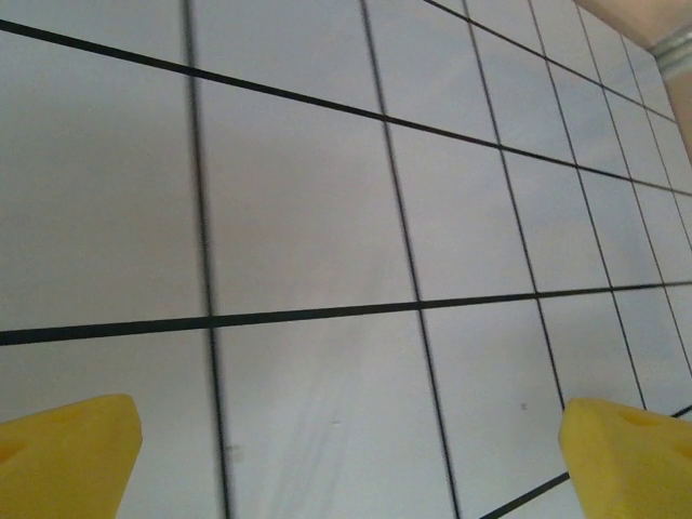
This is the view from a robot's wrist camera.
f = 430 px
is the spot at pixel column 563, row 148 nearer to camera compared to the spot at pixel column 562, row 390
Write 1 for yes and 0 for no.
0
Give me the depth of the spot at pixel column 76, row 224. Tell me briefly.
From the lens, the spot at pixel column 76, row 224 is about 13.3 cm away.
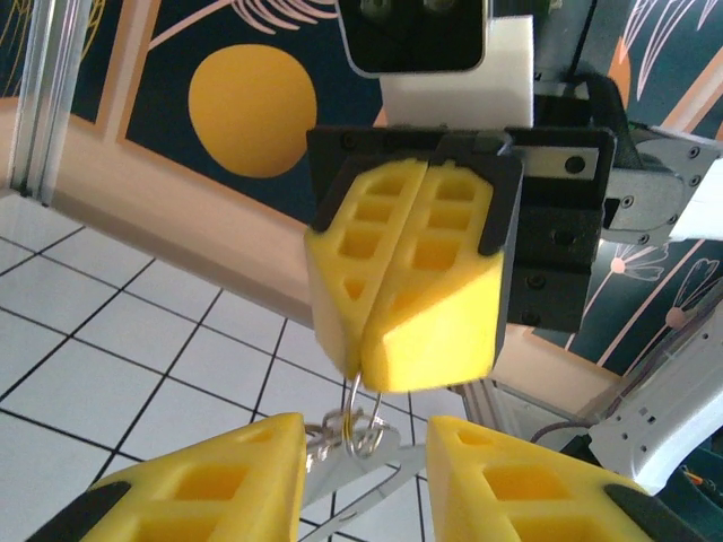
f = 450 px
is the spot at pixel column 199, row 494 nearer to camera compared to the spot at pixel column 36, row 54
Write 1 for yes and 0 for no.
1
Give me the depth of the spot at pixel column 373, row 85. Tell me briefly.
From the lens, the spot at pixel column 373, row 85 is about 59.6 cm away.
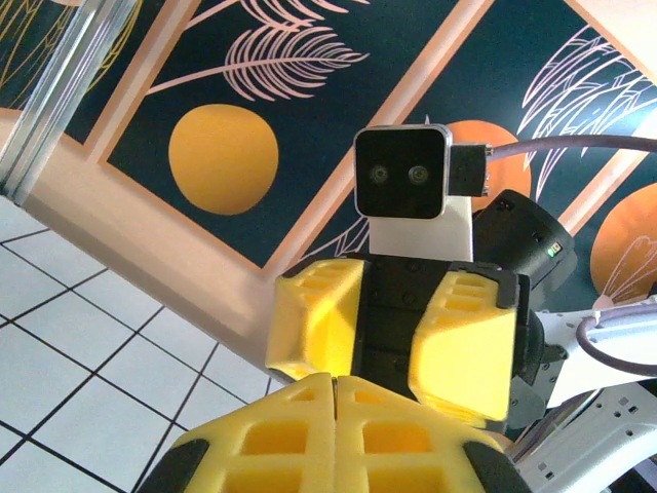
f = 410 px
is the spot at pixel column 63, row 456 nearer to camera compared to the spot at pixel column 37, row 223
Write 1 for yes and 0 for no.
1
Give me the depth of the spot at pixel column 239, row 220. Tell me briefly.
From the lens, the spot at pixel column 239, row 220 is about 68.2 cm away.
